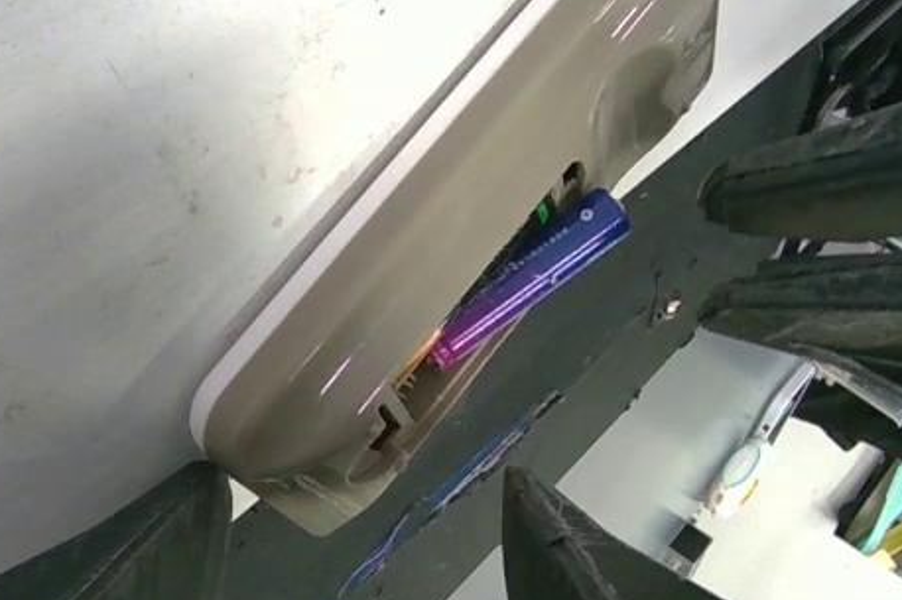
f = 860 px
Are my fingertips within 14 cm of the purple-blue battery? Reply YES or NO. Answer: YES.
